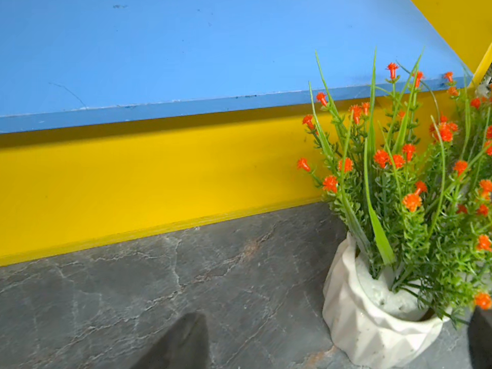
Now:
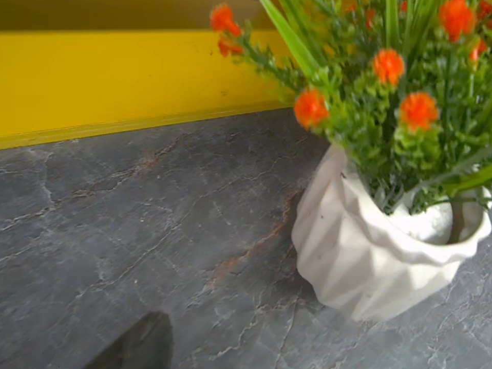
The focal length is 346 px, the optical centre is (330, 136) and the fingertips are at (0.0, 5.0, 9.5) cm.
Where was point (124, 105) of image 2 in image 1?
[234, 195]
